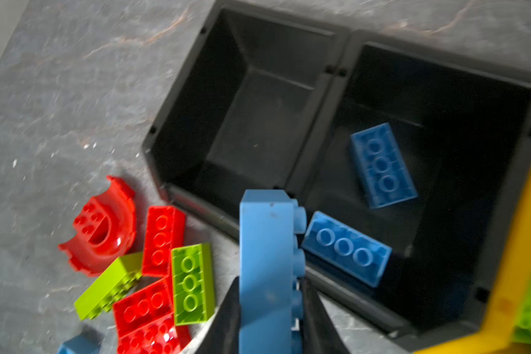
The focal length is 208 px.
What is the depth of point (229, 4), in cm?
17.5
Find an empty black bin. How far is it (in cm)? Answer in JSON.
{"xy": [278, 42], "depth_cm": 18.5}
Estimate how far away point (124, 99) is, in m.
0.29
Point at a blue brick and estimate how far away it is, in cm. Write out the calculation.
Location: (263, 240)
Edges: (239, 271), (304, 272)
Apparent size = √((304 − 239)² + (272 − 271)²) = 65 px
Real size ≈ 2.4 cm
Depth = focal length × real size ÷ apparent size = 208 × 2.4 ÷ 65 = 7.7 cm
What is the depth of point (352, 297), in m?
0.15
